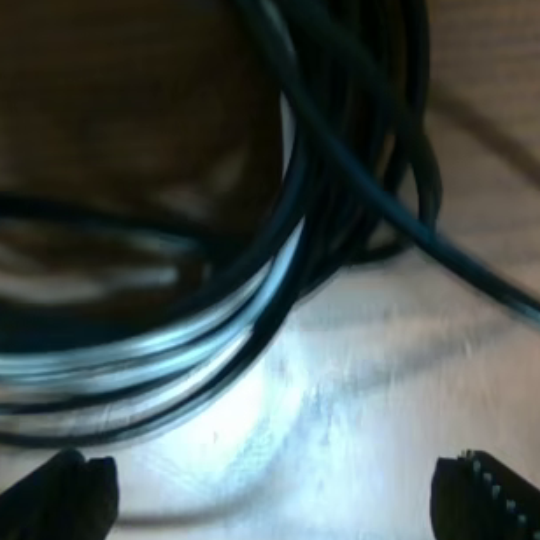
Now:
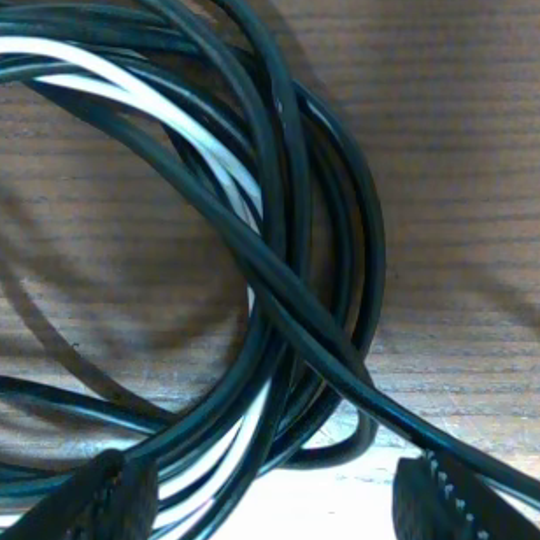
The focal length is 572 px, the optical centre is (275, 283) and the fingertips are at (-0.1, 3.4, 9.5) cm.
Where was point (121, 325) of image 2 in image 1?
[119, 148]
